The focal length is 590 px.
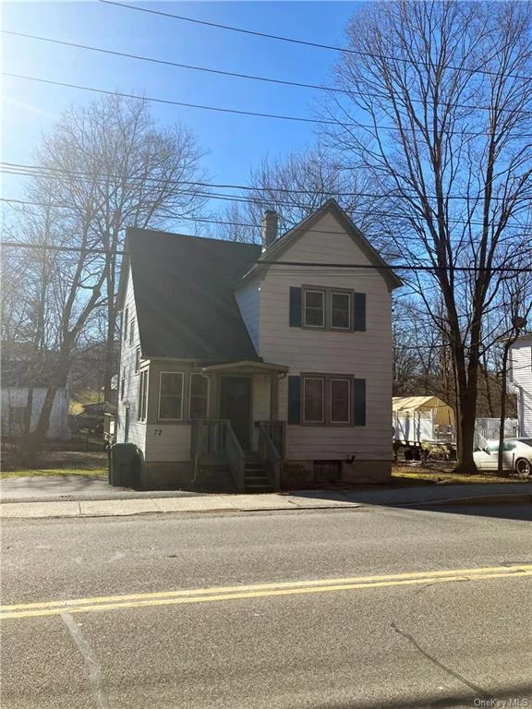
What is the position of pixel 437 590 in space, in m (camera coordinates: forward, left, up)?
(5.82, -1.70, -2.35)

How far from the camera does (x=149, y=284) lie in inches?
770

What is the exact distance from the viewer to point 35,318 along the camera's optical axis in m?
25.8

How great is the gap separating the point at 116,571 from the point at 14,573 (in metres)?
1.05

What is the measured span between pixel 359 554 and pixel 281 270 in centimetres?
1185

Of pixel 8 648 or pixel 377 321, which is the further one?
pixel 377 321

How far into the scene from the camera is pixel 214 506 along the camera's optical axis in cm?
1136

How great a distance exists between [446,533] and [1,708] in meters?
6.89

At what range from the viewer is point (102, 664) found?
4.02 metres

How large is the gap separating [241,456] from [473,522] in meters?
6.66

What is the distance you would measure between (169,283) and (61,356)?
957 cm

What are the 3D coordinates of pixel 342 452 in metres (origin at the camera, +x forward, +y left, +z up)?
(18.06, -2.35, -3.04)

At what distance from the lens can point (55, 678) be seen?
3805mm

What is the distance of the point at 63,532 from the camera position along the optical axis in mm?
8516

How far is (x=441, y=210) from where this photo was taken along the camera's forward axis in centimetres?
2061

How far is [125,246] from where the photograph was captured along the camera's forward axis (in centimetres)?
2184

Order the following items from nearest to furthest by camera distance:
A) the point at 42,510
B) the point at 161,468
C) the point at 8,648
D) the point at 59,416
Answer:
the point at 8,648 < the point at 42,510 < the point at 161,468 < the point at 59,416

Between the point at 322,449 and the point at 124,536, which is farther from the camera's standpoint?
the point at 322,449

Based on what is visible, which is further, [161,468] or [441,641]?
[161,468]

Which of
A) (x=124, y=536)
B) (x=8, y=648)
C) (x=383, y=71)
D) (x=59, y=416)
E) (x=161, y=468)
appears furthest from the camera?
(x=59, y=416)

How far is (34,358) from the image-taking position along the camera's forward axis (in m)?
26.0

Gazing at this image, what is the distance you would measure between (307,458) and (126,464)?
5330 millimetres

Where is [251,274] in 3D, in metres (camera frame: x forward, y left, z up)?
(18.09, 0.44, 2.47)
